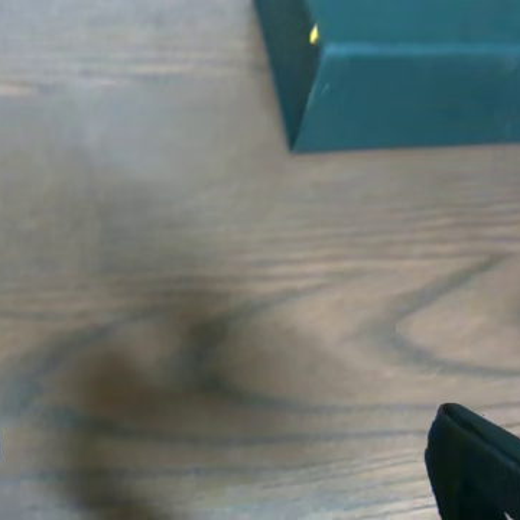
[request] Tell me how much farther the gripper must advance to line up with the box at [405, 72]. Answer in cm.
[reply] 21.4 cm along the approach axis.
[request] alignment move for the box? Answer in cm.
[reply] It needs 11.2 cm to the right and 5.2 cm up.
